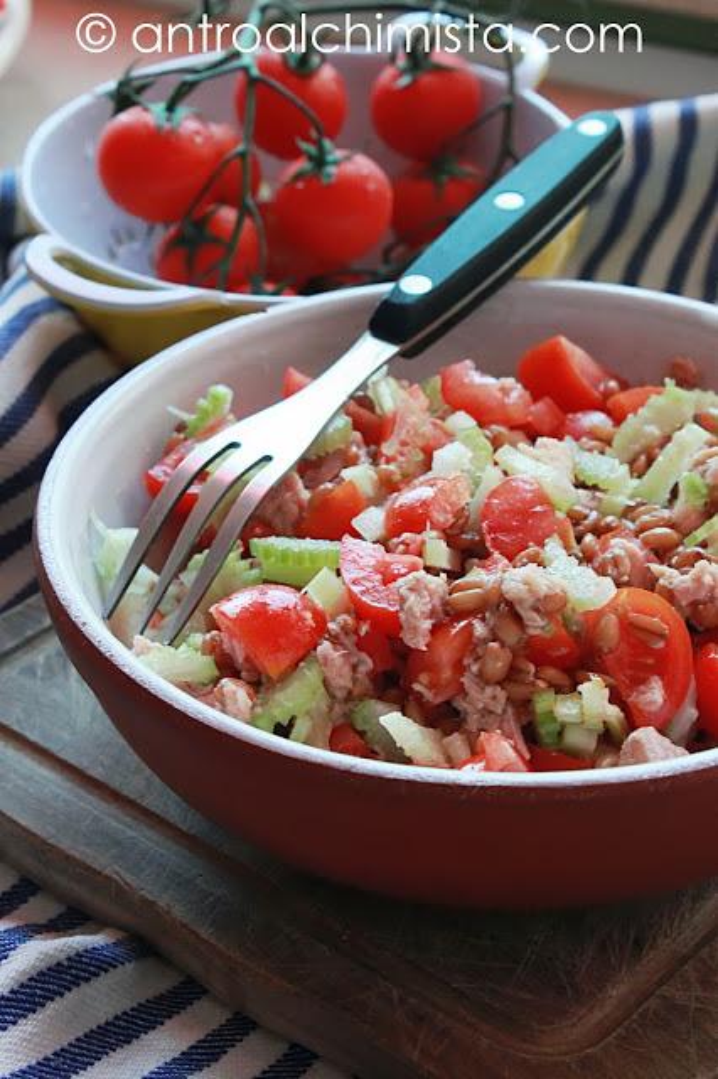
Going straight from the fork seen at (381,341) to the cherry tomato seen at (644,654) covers 139mm.
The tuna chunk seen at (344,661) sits 555mm from the camera.
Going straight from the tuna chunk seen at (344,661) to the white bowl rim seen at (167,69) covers 296mm.
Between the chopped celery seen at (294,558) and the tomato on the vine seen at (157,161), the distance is 195mm.
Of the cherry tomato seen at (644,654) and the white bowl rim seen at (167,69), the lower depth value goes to the cherry tomato.
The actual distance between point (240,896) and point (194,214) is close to 262mm.
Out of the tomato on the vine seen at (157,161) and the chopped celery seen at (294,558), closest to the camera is the chopped celery.
